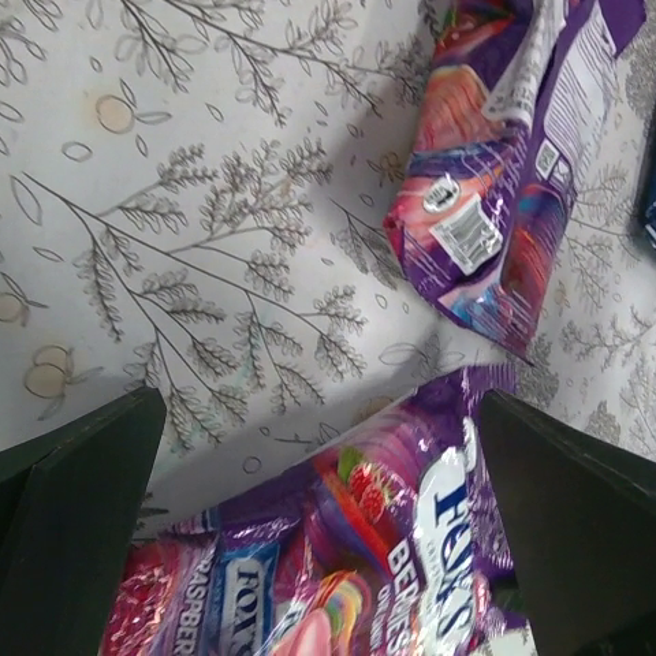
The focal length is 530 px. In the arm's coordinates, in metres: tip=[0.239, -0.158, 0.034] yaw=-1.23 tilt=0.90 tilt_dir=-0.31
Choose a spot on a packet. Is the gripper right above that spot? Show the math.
Packet: at (372, 550)
Spot straight below the gripper: (263, 378)
Gap right in the image ≈ 0.019 m
Gap up in the image ≈ -0.052 m
Image right, in the arm's axes = (cos(yaw), sin(yaw)) = (cos(-1.23), sin(-1.23)) = (0.334, -0.942)
Image up, in the arm's axes = (-sin(yaw), cos(yaw)) = (0.942, 0.334)
Move = gap right × image right + gap up × image up = 0.019 × (0.334, -0.942) + (-0.052) × (0.942, 0.334) = (-0.043, -0.035) m
New position = tip + move = (0.239, -0.158) + (-0.043, -0.035) = (0.196, -0.193) m
Distance to move = √((-0.043)² + (-0.035)²) = 0.055 m
Lined up (within 0.02 m)? 0.055 ≥ 0.02, so no
